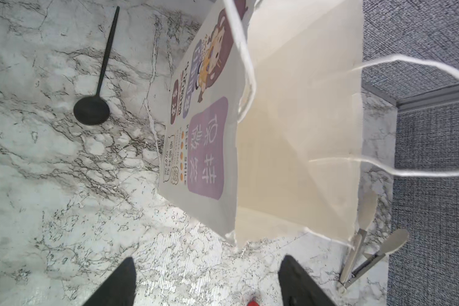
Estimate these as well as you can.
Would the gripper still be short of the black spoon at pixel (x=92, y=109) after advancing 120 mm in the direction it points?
Yes
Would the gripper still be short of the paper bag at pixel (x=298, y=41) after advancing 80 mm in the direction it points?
Yes
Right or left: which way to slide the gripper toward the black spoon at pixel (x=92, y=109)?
Left, judging by the image.
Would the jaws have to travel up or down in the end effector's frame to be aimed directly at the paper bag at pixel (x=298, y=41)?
Go up.
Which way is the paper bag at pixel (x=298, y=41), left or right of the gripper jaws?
Right, I think.
